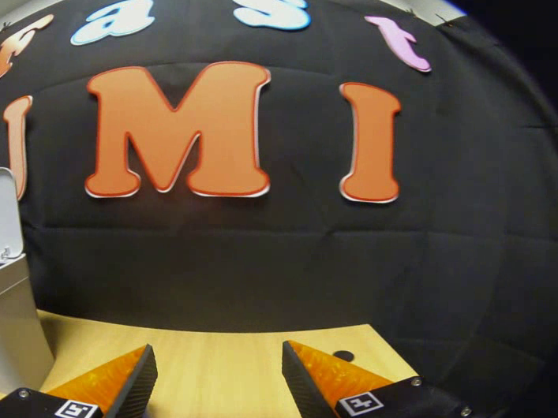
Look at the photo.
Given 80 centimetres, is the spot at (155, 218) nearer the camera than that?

yes

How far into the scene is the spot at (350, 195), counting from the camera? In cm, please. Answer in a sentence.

The spot at (350, 195) has a depth from the camera of 51.4 centimetres.

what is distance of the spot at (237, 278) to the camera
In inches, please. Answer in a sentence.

The z-distance from the camera to the spot at (237, 278) is 19.6 inches.

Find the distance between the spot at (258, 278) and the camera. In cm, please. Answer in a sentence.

The spot at (258, 278) lies at roughly 50.9 centimetres from the camera.

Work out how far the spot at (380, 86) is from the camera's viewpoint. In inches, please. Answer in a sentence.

The distance from the camera to the spot at (380, 86) is 19.8 inches.

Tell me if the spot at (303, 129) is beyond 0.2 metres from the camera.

yes

